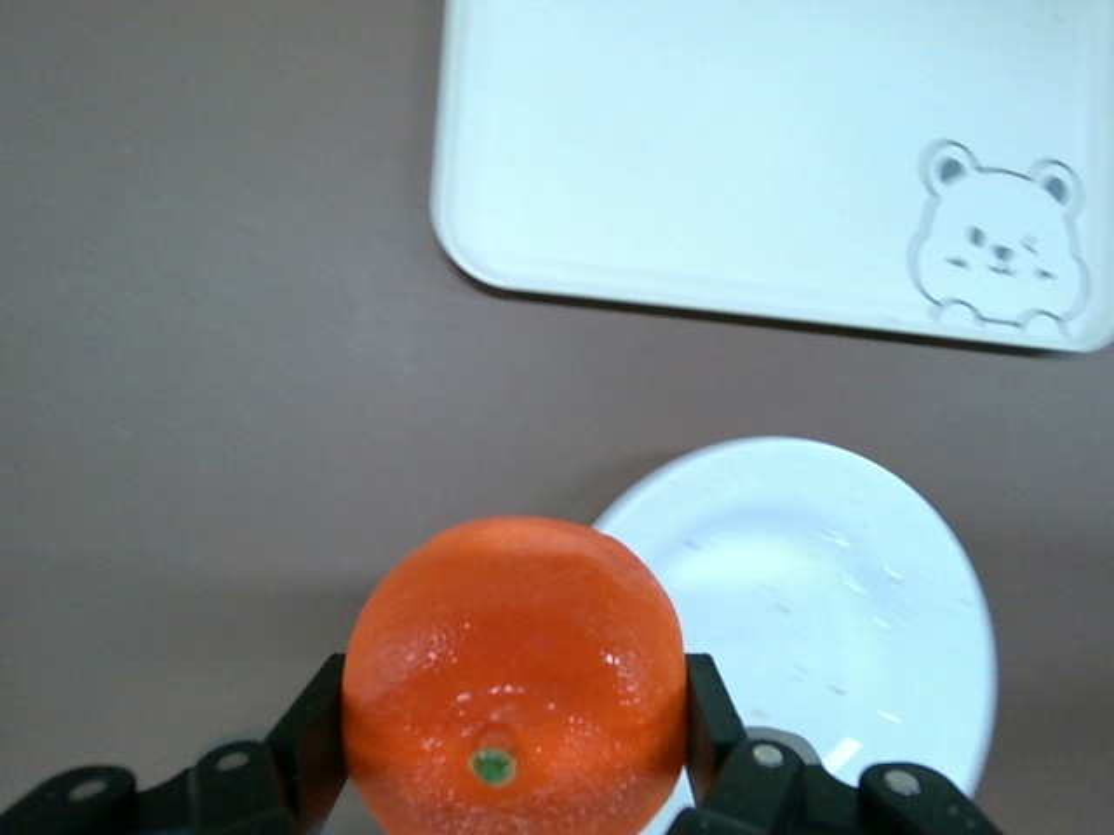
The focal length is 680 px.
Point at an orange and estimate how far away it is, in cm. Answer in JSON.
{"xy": [512, 694], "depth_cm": 12.0}
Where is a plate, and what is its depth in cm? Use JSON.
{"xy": [829, 592], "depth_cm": 33.4}
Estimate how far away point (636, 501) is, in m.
0.295
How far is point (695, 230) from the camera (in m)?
0.331
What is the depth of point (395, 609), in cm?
13.2
